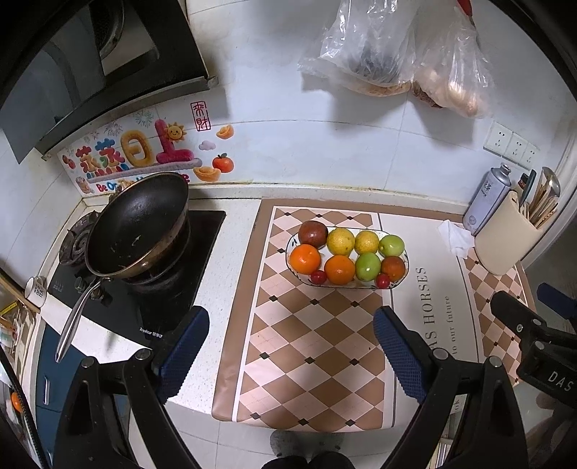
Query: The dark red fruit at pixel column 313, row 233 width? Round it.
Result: 6 centimetres, roughly.
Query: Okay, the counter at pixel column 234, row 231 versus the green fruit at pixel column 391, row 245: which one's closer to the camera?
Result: Looks like the green fruit.
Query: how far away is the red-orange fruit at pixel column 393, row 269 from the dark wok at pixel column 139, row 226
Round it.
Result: Somewhere around 62 centimetres.
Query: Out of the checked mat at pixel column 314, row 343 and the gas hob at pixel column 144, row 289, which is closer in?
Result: Going with the checked mat.
